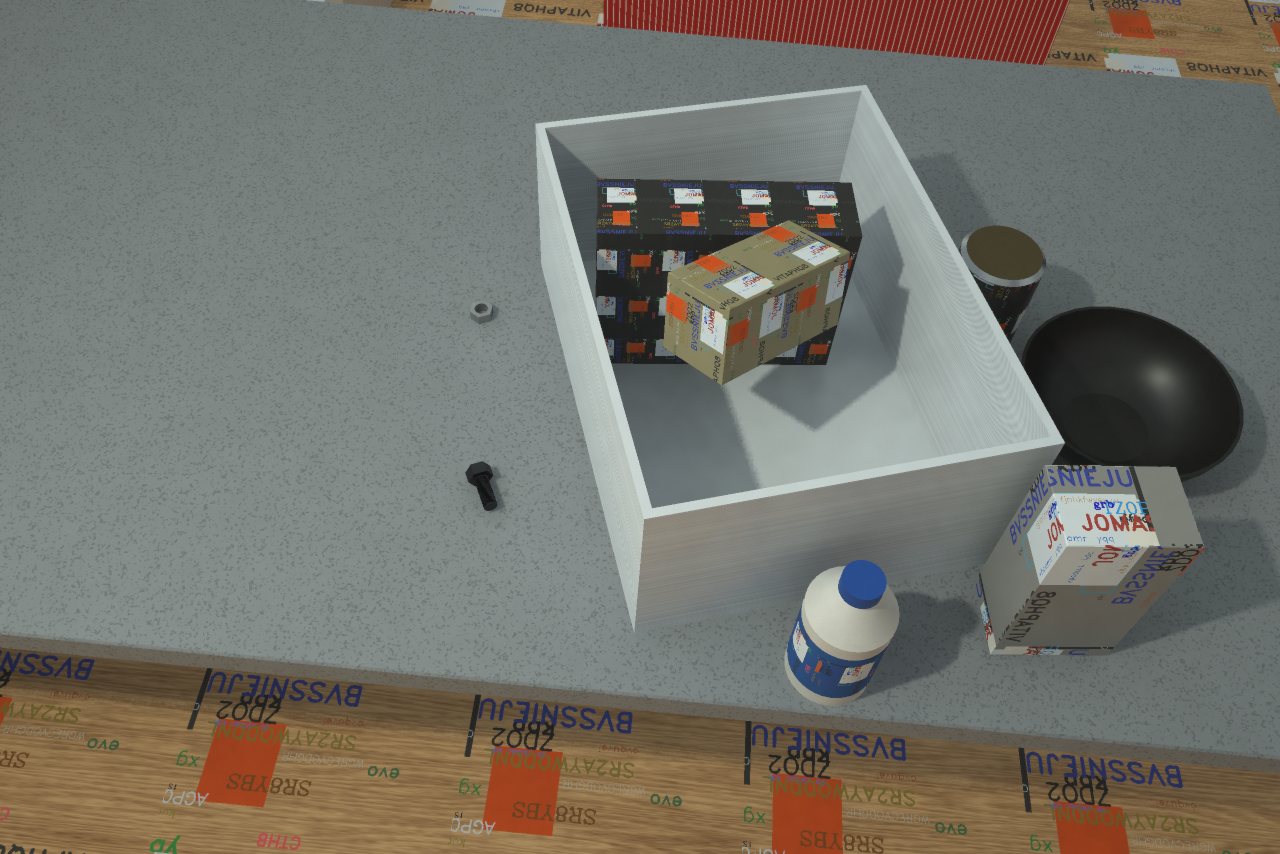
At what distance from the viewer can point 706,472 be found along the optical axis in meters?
0.94

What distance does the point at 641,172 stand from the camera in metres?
1.01

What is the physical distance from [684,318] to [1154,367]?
46.8 centimetres

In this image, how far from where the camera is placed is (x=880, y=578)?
73.8 cm

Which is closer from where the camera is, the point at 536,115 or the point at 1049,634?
the point at 1049,634

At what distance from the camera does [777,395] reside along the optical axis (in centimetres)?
99.4

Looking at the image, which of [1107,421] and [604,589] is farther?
[1107,421]

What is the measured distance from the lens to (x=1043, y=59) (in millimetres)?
2176

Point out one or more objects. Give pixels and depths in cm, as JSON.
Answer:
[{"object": "bolt", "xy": [482, 483], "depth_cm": 91.3}]

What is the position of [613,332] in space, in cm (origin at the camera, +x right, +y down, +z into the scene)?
(-2.3, -8.3, 97.2)

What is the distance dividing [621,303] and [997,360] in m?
0.31

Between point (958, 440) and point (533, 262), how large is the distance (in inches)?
17.25

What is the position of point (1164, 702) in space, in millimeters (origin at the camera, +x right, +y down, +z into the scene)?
(397, 209, 840)

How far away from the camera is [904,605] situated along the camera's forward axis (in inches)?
34.61

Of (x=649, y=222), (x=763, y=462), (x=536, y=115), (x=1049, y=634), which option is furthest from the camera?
(x=536, y=115)

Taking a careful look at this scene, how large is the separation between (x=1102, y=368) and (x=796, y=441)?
299 millimetres

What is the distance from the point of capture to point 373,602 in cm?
86.1

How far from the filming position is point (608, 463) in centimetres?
84.1
